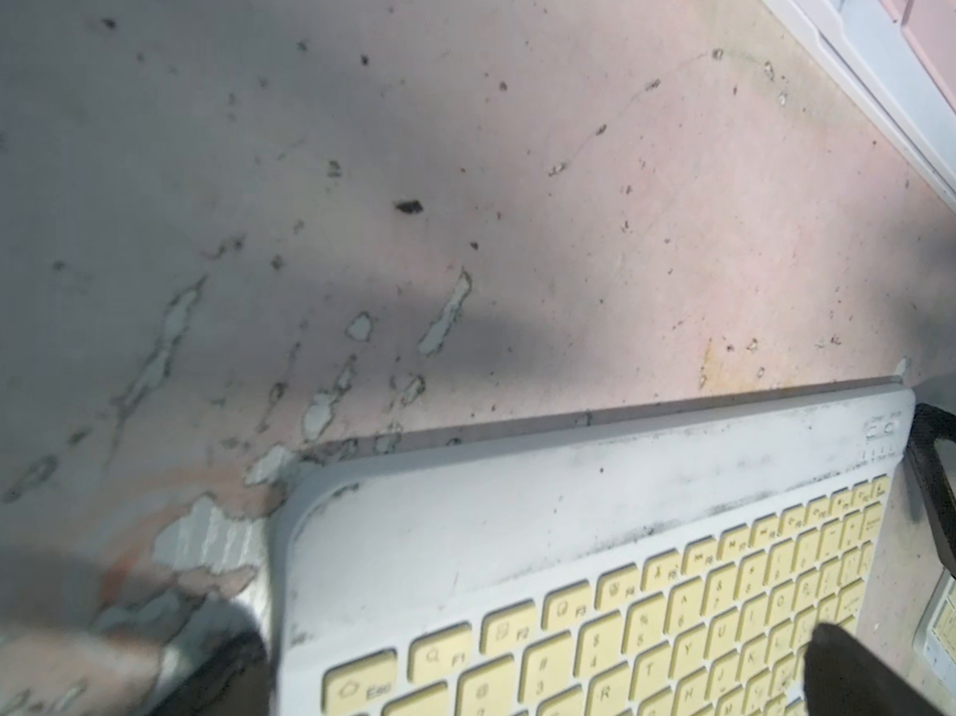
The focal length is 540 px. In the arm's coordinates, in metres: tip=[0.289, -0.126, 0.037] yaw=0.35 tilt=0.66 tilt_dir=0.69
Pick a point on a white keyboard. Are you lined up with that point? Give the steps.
White keyboard: pixel (551, 603)
Spot straight below the gripper: (475, 561)
Offset right in the picture ≈ 0.019 m
Offset up in the picture ≈ -0.019 m
Picture right, in the arm's axes = (cos(yaw), sin(yaw)) = (cos(0.35), sin(0.35)) = (0.939, 0.343)
Picture up, in the arm's axes = (-sin(yaw), cos(yaw)) = (-0.343, 0.939)
Move = offset right · picture right + offset up · picture up = 0.019 · (0.939, 0.343) + (-0.019) · (-0.343, 0.939) = (0.024, -0.011) m
New position = tip + move = (0.289, -0.126) + (0.024, -0.011) = (0.313, -0.137) m
Distance to move = √(0.024² + (-0.011)²) = 0.026 m
Lined up (within 0.02 m)? 0.026 ≥ 0.02, so no
